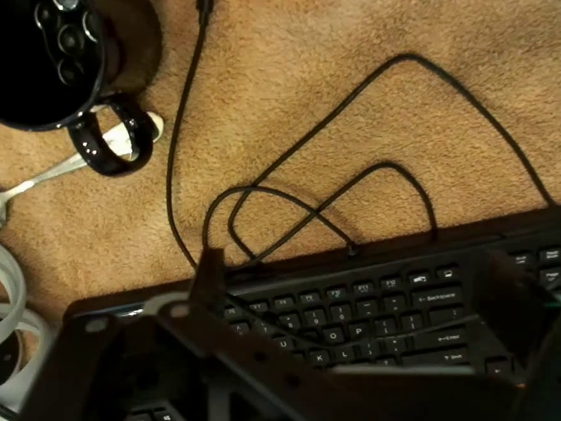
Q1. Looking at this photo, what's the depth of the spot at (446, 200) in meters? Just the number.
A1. 0.317

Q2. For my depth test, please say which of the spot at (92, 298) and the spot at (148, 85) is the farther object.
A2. spot at (92, 298)

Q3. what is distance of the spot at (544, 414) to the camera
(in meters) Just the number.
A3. 0.075

